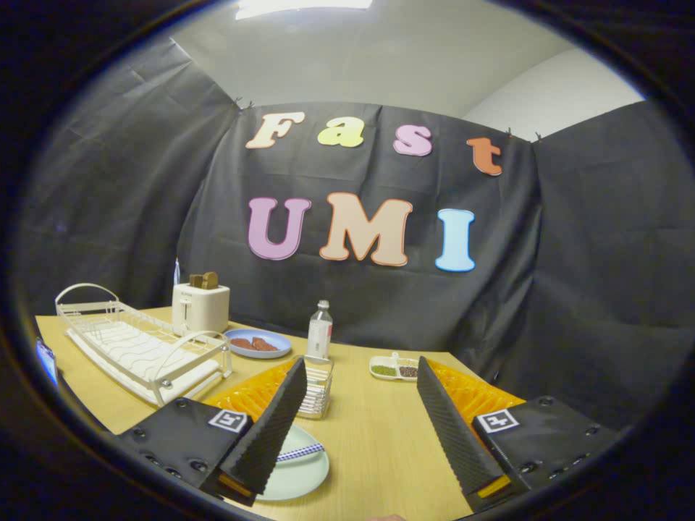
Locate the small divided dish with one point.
(394, 369)
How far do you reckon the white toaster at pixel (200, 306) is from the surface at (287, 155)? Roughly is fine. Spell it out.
Thirty-seven inches
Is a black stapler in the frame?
No
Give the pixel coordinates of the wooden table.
(373, 441)
